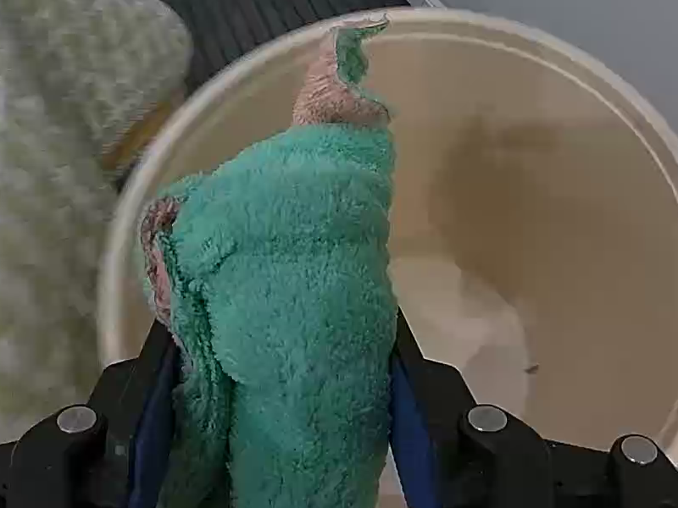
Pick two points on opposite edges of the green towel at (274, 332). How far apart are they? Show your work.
Real span ≈ 4.4 cm
Edge pixels: (168, 331), (396, 334)
Span in pixels = √((396 − 168)² + (334 − 331)²) = 228 px
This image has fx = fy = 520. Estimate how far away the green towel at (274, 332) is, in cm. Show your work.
Distance from the camera = focal length × real span / span in pixels = 520 × 4.4 / 228 = 10.0 cm
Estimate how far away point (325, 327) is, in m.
0.090
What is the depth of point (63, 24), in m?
0.352
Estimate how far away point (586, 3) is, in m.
0.377
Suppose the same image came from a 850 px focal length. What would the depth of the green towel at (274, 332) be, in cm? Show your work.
Distance from the camera = focal length × real span / span in pixels = 850 × 4.4 / 228 = 16.4 cm
